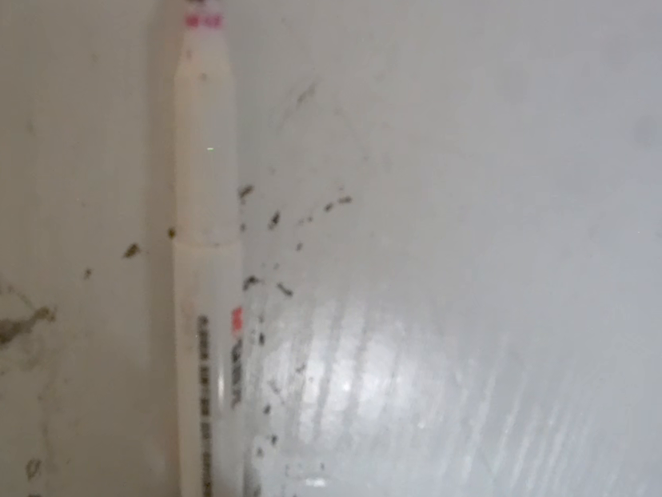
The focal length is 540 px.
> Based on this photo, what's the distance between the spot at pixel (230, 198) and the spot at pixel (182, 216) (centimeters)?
about 0.7 cm
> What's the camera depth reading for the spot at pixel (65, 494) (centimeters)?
about 8.5 cm
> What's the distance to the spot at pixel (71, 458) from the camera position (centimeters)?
about 8.3 cm
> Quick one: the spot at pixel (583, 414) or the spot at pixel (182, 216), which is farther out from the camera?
the spot at pixel (583, 414)
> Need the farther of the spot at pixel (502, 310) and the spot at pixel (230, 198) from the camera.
the spot at pixel (502, 310)
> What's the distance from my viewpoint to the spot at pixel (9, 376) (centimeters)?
about 7.5 cm
